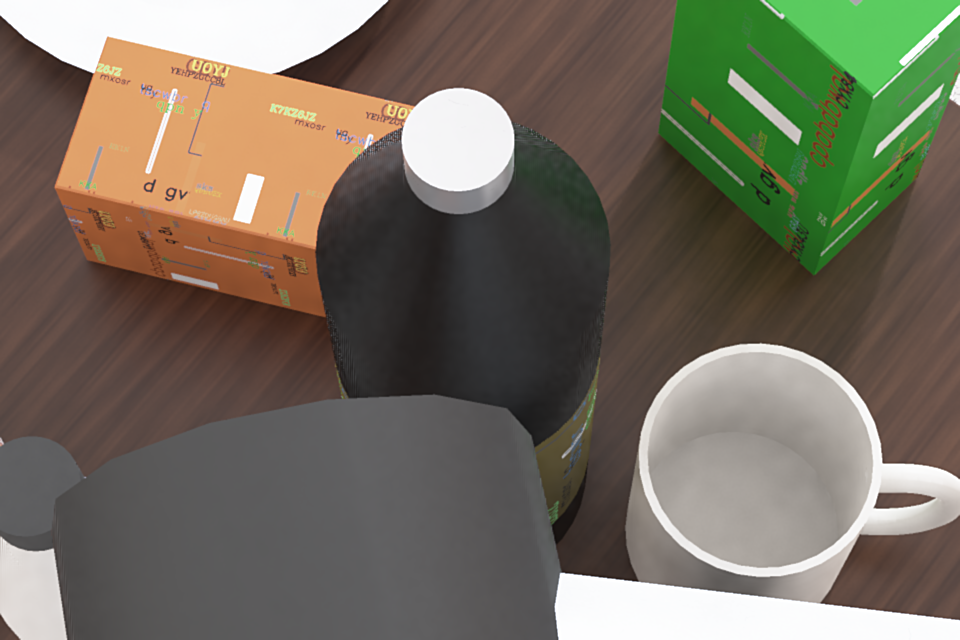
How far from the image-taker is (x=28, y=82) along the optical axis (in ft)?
3.257

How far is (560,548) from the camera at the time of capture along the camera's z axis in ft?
3.027

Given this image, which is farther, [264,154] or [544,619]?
[264,154]

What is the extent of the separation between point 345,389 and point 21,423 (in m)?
0.214

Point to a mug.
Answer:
[765, 478]

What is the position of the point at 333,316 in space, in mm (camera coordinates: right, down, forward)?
(-43, -1, 708)

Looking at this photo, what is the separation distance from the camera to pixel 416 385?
2.311ft

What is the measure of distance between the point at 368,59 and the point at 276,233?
0.135 meters

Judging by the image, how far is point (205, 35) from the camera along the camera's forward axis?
3.243 feet

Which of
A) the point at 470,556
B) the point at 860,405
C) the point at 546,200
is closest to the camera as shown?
the point at 470,556

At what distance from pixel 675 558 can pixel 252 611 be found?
15.05 inches

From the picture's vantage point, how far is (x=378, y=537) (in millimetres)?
483

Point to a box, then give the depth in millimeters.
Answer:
[212,170], 896 millimeters

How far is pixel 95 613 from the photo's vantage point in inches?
19.67

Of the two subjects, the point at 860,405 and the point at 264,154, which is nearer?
the point at 860,405

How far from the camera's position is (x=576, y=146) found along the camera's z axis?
0.980 m

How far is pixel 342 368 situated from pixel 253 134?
17.4 cm

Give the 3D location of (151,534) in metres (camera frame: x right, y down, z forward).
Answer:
(-0.067, 0.044, 0.490)

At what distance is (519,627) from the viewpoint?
494mm
